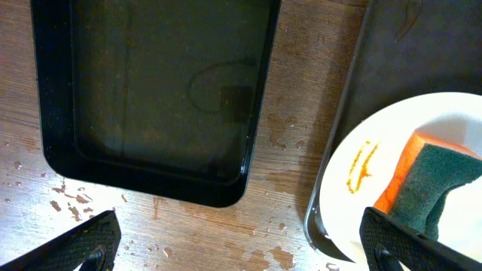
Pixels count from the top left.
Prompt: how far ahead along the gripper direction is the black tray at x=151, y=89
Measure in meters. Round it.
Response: 0.16 meters in the pointing direction.

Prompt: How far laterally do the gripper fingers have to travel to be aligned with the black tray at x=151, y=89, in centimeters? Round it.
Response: About 9 centimeters left, I think.

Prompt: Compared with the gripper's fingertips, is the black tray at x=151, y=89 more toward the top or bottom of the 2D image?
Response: The black tray at x=151, y=89 is closer to the top edge than the gripper's fingertips.

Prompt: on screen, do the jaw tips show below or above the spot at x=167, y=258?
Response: In the photo, the jaw tips are above the spot at x=167, y=258.

